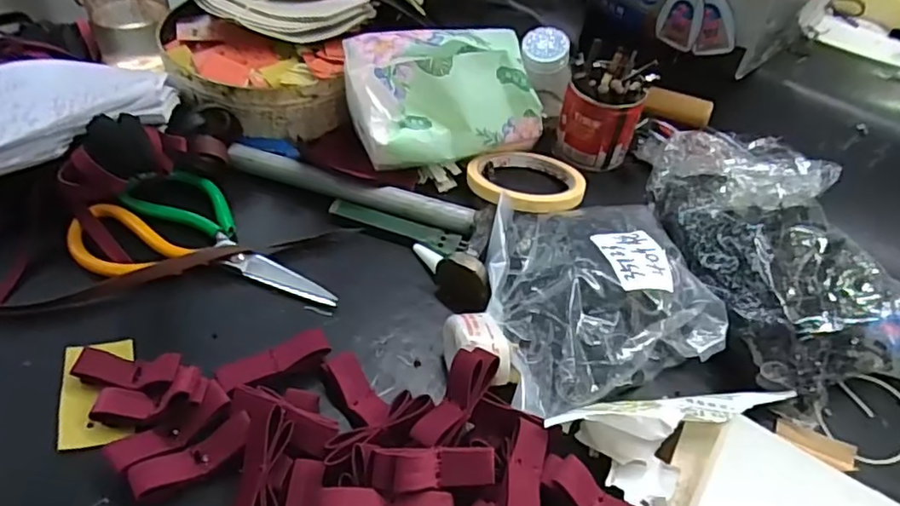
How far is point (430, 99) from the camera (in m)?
0.440
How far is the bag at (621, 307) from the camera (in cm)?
39.9
